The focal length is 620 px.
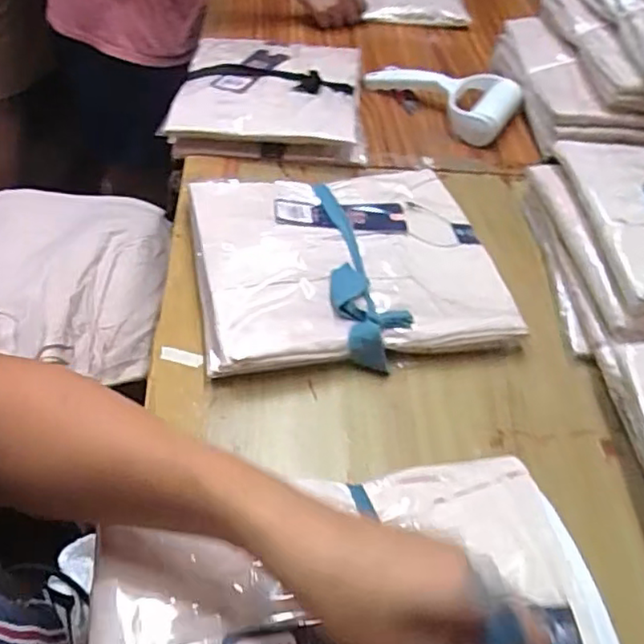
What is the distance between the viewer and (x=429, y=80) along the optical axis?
0.769 metres

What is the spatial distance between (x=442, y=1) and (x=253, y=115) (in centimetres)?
48.5

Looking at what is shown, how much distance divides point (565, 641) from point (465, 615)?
4.88 inches

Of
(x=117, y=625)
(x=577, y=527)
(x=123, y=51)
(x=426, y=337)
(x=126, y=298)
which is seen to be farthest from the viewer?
(x=123, y=51)

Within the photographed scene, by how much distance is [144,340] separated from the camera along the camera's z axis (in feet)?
2.579

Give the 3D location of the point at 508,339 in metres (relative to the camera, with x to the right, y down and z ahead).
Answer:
(0.151, 0.012, 0.537)

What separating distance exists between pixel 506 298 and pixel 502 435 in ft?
0.389

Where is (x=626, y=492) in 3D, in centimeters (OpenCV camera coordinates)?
(21.0, 11.7, 47.7)

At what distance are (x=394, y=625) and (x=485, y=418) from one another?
0.277 metres

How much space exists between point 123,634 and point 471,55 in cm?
99.2

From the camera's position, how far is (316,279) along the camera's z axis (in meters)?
0.517

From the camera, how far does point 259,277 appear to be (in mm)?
507

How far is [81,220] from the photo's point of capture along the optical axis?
2.866ft

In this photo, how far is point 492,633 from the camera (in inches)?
9.62

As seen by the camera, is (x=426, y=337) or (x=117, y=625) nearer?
(x=117, y=625)

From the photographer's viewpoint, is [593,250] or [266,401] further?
[593,250]

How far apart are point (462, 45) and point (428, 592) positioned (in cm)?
96.0

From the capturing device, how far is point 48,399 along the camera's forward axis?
0.308 meters

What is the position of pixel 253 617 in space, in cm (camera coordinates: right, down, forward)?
(-3.5, 14.2, 31.4)

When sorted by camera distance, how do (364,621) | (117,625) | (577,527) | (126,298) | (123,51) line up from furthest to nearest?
(123,51)
(126,298)
(577,527)
(117,625)
(364,621)

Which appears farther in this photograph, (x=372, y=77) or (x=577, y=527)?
(x=372, y=77)

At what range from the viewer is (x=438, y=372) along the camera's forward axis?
51.8 cm

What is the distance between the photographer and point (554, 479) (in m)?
0.483
